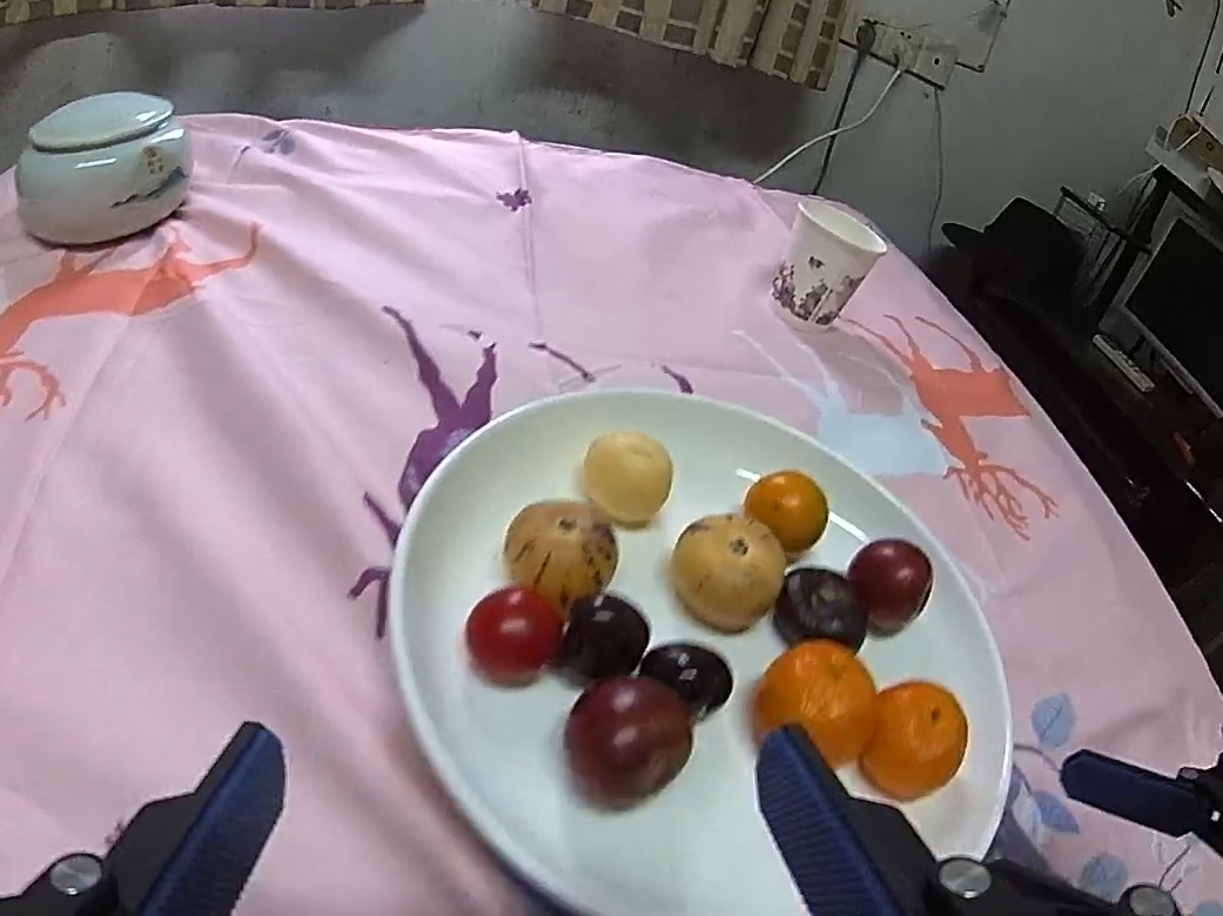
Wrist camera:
<question>A rope from the camera is just long enough to reach the paper cup. Would it reach the pale yellow fruit near [625, 466] too?</question>
<answer>yes</answer>
<question>Which of the pale yellow fruit near [625, 466] or the paper cup does not have the other one to its right, from the camera's view?</question>
<answer>the paper cup</answer>
<question>If you ran np.flipud on the photo, which side would the paper cup appear on, left or right?</question>
<answer>right</answer>
<question>Sorting objects by depth in ascending order, with depth measured from the camera, which comes first, the paper cup or the pale yellow fruit near [625, 466]?</question>
<answer>the pale yellow fruit</answer>
